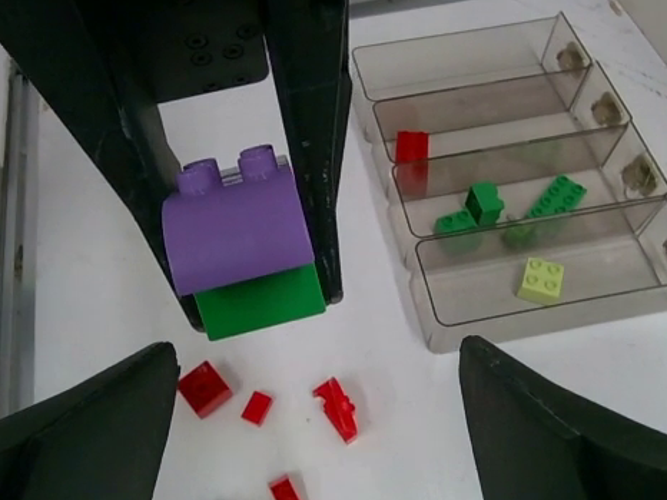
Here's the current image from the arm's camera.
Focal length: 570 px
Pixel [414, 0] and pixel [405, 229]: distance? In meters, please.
0.480 meters
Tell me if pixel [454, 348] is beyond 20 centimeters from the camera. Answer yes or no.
yes
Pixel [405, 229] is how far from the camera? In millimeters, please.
480 millimeters
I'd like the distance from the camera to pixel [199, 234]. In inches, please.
5.0 inches
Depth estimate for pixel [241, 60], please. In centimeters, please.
18.1 centimeters
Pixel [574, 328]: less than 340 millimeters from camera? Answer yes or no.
no
